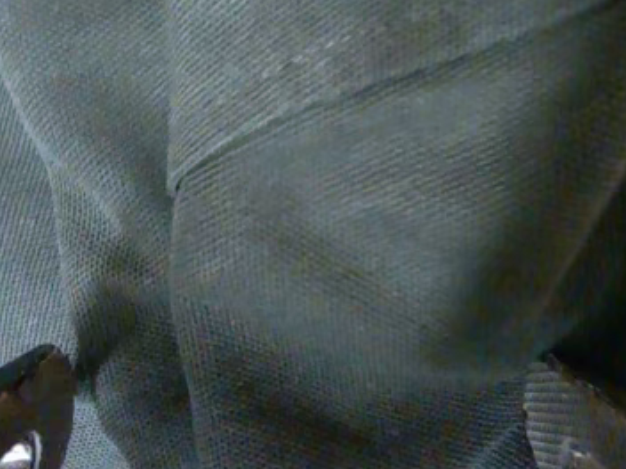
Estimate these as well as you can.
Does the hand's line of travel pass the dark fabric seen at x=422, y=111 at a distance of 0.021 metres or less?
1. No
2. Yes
1.
